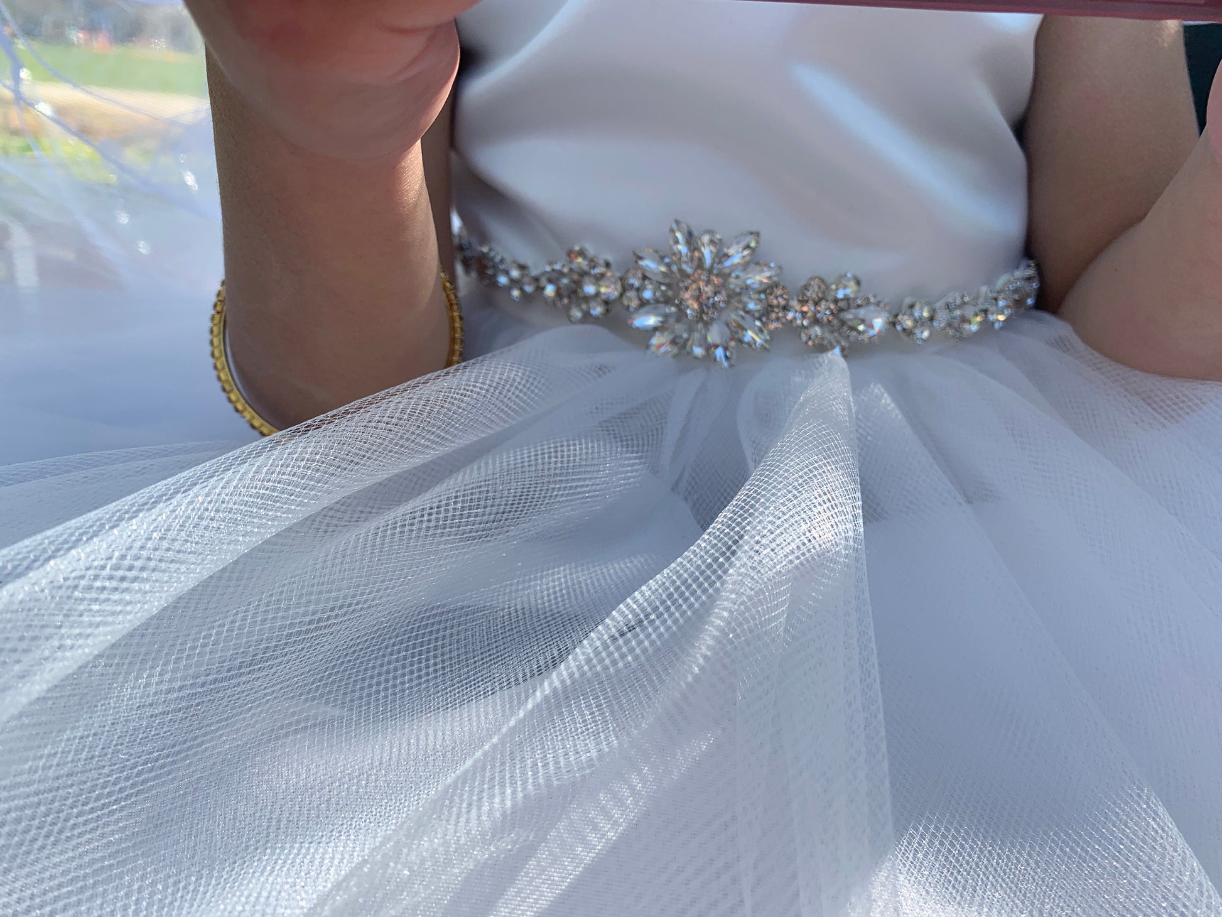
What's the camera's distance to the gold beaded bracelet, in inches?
Roughly 13.1 inches

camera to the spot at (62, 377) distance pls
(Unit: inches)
Roughly 13.7 inches

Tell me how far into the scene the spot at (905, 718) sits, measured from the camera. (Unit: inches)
Roughly 10.1 inches

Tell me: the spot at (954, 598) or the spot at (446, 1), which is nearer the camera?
The spot at (446, 1)

